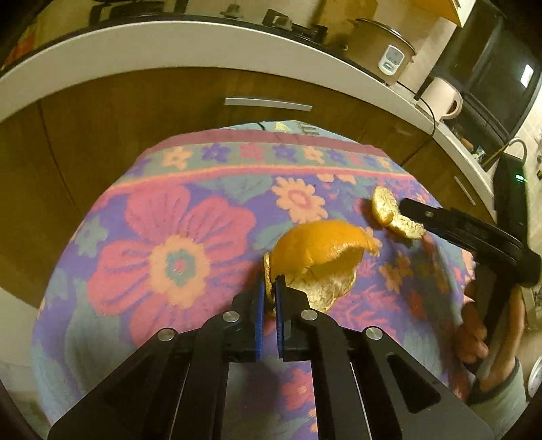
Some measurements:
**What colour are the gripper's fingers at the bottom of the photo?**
Black

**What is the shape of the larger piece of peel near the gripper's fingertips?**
Curled and arched

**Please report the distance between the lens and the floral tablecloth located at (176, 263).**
Its depth is about 0.121 meters.

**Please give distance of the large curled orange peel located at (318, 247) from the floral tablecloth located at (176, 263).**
About 0.087 meters apart.

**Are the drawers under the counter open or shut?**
Shut

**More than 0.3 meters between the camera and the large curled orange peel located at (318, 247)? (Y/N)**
N.

